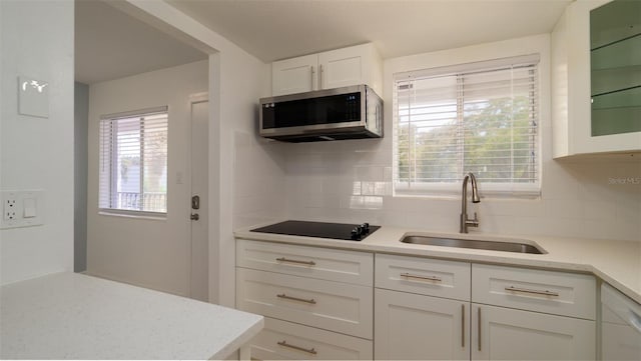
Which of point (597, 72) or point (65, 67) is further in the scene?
point (597, 72)

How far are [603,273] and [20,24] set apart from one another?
2.26 metres

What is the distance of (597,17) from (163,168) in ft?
10.8

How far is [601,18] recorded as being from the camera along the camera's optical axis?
1360 mm

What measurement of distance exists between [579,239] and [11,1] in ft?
9.22

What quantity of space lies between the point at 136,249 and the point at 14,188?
2.31 m

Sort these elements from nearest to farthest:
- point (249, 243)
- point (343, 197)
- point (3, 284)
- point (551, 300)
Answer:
point (3, 284)
point (551, 300)
point (249, 243)
point (343, 197)

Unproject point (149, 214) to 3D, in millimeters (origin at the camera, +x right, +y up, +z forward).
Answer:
(-1731, -345, 2908)

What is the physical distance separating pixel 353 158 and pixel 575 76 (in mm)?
1377

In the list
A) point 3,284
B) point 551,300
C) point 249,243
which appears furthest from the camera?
point 249,243

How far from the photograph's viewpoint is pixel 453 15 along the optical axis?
1.62 metres

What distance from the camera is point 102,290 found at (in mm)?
862

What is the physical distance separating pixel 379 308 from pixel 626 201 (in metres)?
1.55

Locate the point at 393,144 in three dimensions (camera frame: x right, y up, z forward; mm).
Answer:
(554, 275, 2189)

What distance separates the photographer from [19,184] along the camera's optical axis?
938 mm

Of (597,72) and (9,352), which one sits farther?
(597,72)

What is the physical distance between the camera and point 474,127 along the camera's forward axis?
2.00 metres

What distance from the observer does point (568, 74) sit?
1479mm

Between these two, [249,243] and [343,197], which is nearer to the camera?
[249,243]

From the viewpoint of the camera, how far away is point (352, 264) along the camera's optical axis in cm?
163

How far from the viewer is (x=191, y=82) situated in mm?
2658

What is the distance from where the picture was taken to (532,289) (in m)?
1.29

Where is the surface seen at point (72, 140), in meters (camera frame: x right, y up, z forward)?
(-0.94, 0.15, 1.09)
